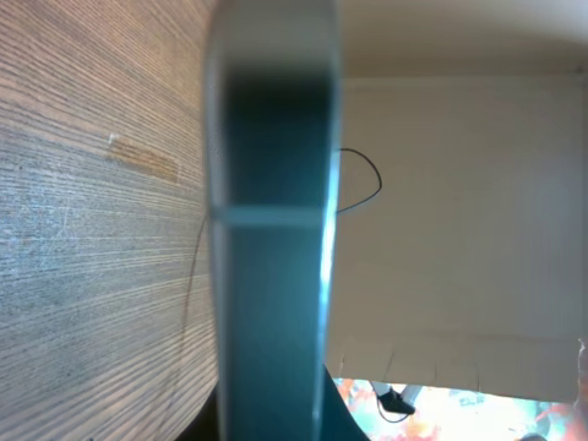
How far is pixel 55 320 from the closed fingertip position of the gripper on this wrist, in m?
0.145

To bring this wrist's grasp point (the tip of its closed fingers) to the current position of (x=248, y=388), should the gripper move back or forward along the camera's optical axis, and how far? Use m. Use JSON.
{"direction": "back", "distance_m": 0.037}

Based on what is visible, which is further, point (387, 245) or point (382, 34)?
point (387, 245)

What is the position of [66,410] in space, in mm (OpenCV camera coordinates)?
(-116, 98, 197)

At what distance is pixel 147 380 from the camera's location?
274 millimetres

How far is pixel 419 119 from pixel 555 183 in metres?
0.349

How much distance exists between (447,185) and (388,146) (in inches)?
6.76

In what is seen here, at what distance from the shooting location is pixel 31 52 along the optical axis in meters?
0.166

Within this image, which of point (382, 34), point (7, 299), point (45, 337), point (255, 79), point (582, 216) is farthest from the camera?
point (582, 216)

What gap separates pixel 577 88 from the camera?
958 millimetres

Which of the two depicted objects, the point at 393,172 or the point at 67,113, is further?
the point at 393,172

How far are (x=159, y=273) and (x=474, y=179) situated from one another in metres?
0.885

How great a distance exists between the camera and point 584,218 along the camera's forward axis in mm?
945

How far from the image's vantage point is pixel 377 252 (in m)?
1.008

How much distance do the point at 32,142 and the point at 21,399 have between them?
11.4 centimetres

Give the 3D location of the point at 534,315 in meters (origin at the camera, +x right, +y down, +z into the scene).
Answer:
(0.568, 0.224, 0.952)

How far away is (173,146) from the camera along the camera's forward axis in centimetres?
29.5

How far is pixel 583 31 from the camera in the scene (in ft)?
2.685

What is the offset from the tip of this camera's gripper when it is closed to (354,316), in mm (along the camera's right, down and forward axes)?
(159, 212, 926)

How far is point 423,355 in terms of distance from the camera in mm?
991

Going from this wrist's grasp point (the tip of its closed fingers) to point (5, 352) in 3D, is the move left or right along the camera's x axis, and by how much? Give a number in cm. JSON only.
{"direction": "left", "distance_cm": 11.7}

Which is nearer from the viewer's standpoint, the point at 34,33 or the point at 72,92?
the point at 34,33

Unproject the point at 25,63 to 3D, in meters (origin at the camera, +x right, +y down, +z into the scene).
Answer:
(-0.114, -0.067, 0.163)

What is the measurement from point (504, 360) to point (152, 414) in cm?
92.7

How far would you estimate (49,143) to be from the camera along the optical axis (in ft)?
0.586

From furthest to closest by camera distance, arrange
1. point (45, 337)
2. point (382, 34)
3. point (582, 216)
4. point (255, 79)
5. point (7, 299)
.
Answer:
point (582, 216)
point (382, 34)
point (45, 337)
point (7, 299)
point (255, 79)

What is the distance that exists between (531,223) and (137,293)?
966mm
